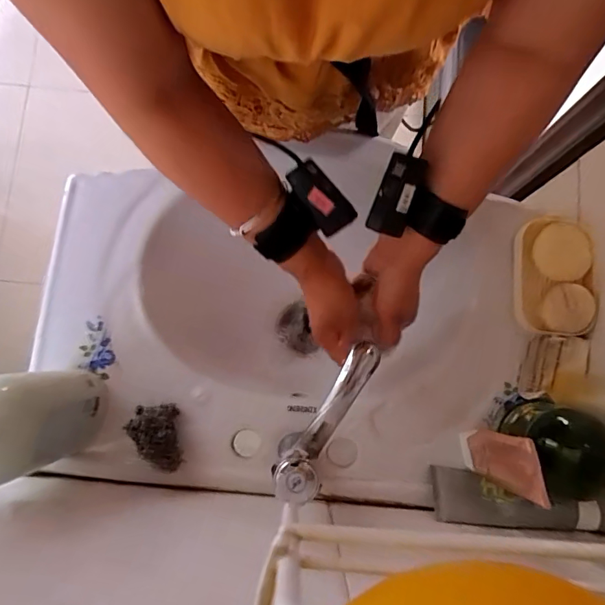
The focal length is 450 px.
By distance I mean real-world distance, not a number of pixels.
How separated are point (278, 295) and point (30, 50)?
129.4cm

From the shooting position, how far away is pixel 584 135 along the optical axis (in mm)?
530

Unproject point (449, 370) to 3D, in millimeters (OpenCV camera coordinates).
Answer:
(166, 77, 501)

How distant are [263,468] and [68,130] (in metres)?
1.385

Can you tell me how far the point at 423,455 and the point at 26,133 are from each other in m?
1.428

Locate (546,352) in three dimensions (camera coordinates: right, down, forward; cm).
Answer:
(27.4, 5.6, 50.0)

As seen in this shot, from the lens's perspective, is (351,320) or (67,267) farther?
(67,267)

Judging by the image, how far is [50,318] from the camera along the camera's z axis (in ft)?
1.651

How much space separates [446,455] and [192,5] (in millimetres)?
458

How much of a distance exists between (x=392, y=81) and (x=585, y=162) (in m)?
0.259

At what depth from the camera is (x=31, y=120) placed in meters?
1.329

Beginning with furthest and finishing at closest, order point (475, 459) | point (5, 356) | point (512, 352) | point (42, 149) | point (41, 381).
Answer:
point (42, 149), point (5, 356), point (512, 352), point (475, 459), point (41, 381)

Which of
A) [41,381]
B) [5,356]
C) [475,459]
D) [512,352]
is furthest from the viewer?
[5,356]

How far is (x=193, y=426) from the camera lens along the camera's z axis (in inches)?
19.04

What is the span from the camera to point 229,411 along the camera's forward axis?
1.645ft

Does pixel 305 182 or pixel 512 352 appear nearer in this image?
pixel 305 182

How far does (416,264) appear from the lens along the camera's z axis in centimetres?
44.5

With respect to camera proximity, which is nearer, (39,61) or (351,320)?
(351,320)

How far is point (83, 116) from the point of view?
1.464 metres

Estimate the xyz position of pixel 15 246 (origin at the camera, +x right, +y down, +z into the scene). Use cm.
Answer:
(-83.1, -16.2, 128.7)

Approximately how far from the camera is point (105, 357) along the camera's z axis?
503 mm

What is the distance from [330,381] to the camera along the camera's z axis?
57.8 centimetres

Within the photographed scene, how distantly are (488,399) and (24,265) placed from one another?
132.3 centimetres
